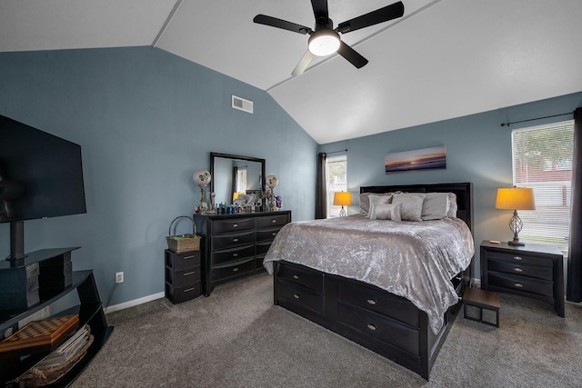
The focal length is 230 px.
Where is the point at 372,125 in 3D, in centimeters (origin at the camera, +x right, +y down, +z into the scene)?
(151, -126, 429)

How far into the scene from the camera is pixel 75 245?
2.35m

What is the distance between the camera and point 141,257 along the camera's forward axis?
2799 mm

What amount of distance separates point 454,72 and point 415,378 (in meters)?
3.37

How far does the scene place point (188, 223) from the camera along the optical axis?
3217 mm

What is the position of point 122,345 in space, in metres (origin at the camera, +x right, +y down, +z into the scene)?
(-1.43, 1.29, 1.97)

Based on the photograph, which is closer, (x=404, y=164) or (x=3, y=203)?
(x=3, y=203)

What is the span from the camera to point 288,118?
15.1 feet

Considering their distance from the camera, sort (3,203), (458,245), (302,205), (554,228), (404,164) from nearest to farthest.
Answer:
(3,203) < (458,245) < (554,228) < (404,164) < (302,205)

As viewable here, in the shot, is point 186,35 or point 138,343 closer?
point 138,343

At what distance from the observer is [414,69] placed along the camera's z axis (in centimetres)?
307

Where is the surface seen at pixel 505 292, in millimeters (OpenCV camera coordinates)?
(2488, 1141, 2693)

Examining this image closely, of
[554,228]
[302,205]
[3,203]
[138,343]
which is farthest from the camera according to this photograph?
[302,205]

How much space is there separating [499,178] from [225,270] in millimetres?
3975

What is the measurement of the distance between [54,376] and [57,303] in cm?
99

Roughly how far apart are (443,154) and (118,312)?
15.9 ft

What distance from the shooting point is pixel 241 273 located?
3.30 m

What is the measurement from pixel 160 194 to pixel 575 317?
4772 millimetres

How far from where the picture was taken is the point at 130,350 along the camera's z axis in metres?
1.91

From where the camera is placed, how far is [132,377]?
1.62 meters

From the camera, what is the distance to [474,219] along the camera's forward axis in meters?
3.38

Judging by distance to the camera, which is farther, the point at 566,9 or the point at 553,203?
the point at 553,203

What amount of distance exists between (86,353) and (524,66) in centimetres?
511
